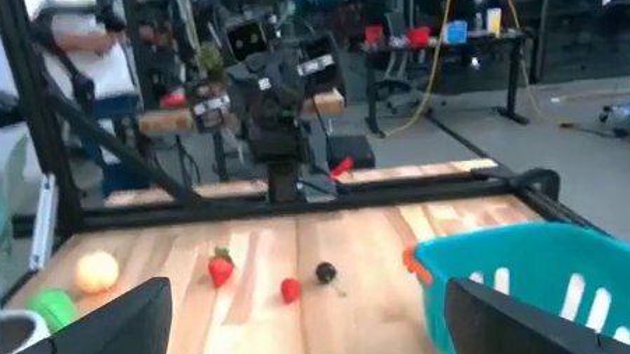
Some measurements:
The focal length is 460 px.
what's the in-plane offset to the tub at 576,305 from the tool tip's line
Report lengths in inches. Roughly is fine. Don't use digits.
Answer: Ten inches right, six inches down.
The tub at 576,305 — how far ahead of the fingertips along the approach axis? Report lengths in inches. Roughly is fine. Don't use digits.
Answer: Ten inches.
